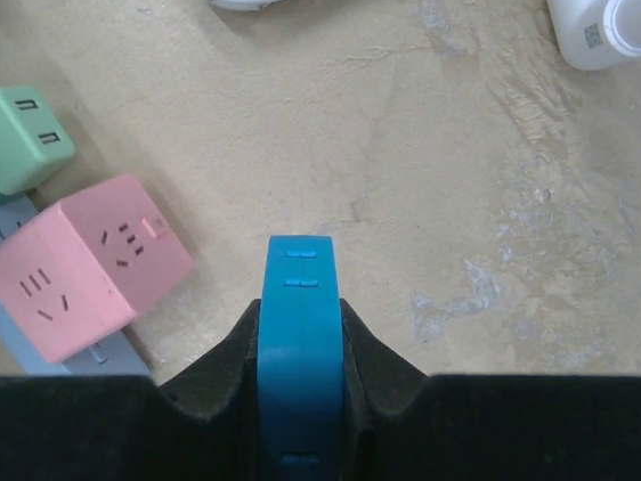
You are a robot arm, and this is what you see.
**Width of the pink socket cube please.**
8.1 centimetres

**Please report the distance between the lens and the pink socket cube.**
20.6 centimetres

